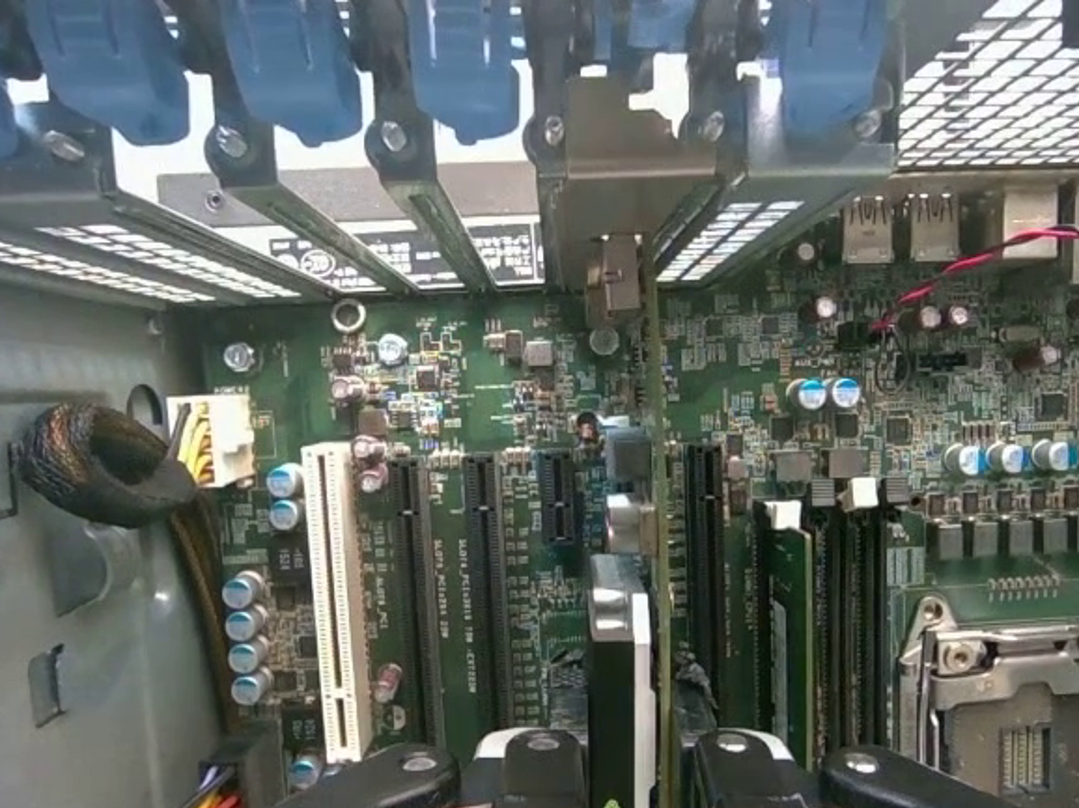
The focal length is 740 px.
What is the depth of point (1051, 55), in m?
0.11
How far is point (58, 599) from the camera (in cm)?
15.0
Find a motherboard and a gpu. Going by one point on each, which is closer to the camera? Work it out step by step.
Motherboard: at (497, 400), depth ≈ 20.4 cm
Gpu: at (624, 654), depth ≈ 14.2 cm
Depths: 14.2 < 20.4
Answer: gpu
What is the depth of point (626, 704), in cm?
14.3
